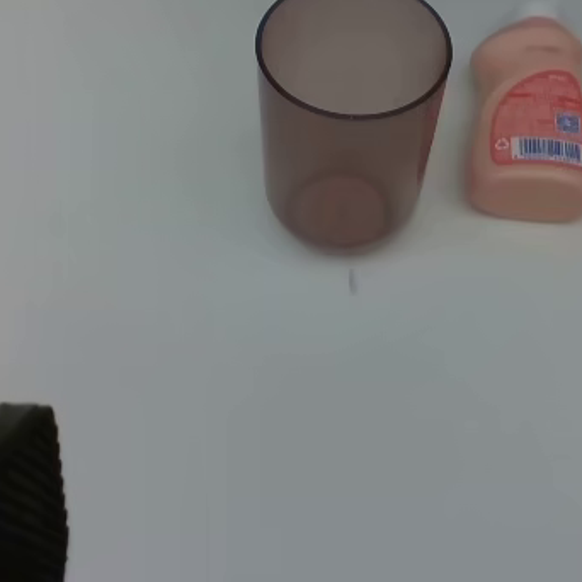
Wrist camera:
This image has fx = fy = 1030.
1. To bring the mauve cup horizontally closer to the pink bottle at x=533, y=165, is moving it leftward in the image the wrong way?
yes
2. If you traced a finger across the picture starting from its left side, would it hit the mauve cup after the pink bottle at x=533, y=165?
no
